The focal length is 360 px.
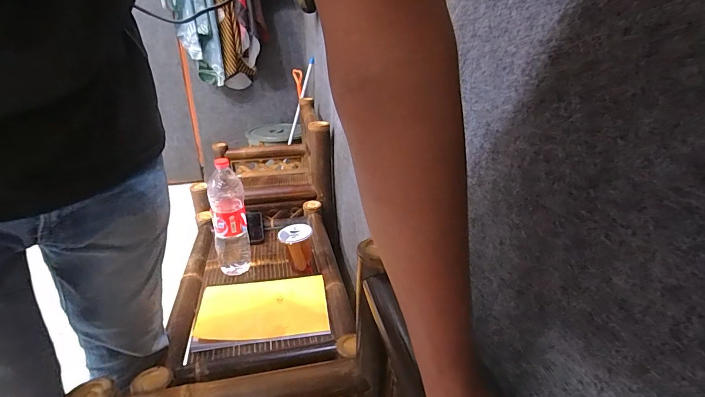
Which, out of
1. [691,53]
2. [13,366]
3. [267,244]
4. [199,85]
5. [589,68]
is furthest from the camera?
[199,85]

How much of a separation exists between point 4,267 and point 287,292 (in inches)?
21.53

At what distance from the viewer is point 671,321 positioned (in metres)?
0.202

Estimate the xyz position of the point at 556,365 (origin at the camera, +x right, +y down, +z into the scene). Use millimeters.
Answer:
(165, 136, 295)

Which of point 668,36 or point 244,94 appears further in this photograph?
point 244,94

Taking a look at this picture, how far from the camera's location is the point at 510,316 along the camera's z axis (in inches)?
13.61

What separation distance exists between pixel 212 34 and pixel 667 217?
214.7 cm

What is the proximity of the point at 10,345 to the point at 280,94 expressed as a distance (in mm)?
2013

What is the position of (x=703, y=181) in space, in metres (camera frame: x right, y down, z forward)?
(0.175, -0.008, 0.181)

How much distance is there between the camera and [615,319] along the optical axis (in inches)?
9.37

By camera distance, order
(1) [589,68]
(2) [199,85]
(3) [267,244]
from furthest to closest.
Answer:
(2) [199,85]
(3) [267,244]
(1) [589,68]

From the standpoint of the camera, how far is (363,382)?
2.039ft

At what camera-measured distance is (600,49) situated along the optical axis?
23.1 cm

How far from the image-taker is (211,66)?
201.2 centimetres

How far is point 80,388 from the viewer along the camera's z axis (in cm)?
54.8

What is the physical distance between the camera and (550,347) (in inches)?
11.76

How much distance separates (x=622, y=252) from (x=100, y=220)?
58.1 cm

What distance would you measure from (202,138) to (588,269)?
7.707 ft

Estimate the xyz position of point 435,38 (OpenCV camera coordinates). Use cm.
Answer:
(4.8, -9.3, 21.1)

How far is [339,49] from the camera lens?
0.729 ft

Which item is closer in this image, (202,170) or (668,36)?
(668,36)

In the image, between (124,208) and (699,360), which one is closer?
(699,360)

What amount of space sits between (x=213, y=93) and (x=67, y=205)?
1987mm
